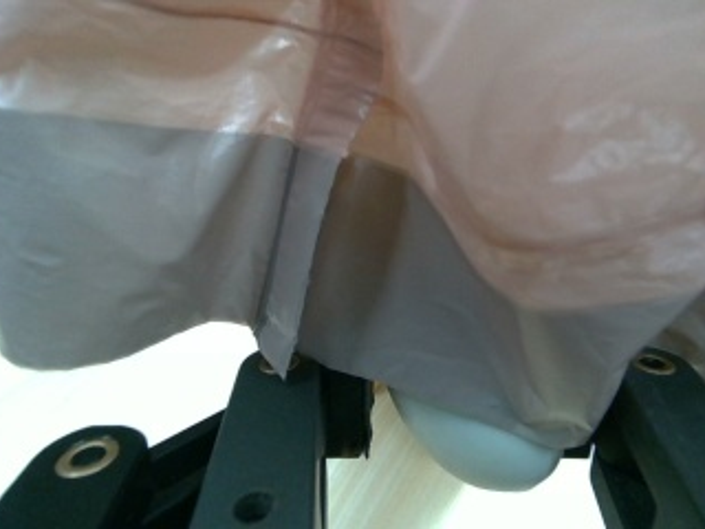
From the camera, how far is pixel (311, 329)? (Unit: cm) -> Somewhere near 7.4 cm.
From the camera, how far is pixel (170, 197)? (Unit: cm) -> Somewhere near 6.8 cm.
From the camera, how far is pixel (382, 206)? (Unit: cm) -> Somewhere near 6.3 cm.
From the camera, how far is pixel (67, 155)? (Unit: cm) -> Somewhere near 6.6 cm.
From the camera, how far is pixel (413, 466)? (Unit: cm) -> Somewhere near 26.6 cm.
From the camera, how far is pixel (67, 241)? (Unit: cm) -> Somewhere near 7.0 cm.
